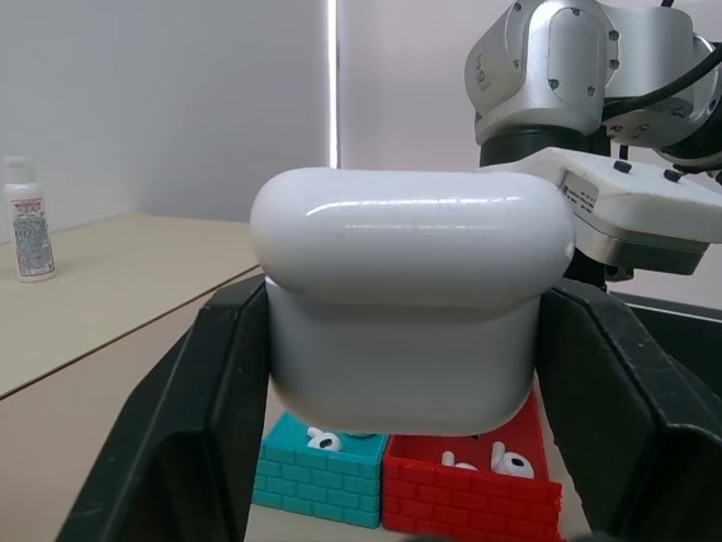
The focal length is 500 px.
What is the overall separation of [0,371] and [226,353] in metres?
0.345

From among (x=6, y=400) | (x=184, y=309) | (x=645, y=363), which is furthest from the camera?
(x=184, y=309)

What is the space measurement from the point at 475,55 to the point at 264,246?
0.687ft

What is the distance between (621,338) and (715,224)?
87 mm

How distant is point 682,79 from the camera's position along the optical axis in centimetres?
23.0

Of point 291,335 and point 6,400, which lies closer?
point 291,335

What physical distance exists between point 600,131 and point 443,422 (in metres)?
0.190

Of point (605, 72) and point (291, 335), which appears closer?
point (291, 335)

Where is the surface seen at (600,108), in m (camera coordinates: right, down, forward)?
(0.107, -0.073, 0.223)

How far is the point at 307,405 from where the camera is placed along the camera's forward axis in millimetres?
93

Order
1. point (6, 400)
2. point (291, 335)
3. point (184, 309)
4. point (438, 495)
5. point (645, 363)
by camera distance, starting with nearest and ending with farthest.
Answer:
point (645, 363) < point (291, 335) < point (438, 495) < point (6, 400) < point (184, 309)

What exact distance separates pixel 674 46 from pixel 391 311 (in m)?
0.236

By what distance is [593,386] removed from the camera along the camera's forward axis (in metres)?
0.071

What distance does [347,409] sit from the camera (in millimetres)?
92

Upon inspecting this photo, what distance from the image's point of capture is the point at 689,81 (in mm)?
229

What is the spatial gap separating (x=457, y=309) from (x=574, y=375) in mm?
20

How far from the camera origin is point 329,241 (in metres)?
0.074

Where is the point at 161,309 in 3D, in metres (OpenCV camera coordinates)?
(-0.176, 0.033, 0.438)

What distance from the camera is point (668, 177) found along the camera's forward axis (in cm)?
14.3

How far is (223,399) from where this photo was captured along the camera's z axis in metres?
0.064

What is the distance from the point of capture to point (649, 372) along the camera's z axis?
0.209ft

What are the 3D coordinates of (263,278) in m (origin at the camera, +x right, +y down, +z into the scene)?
(-0.019, 0.001, 0.095)

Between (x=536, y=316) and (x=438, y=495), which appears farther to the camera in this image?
(x=438, y=495)
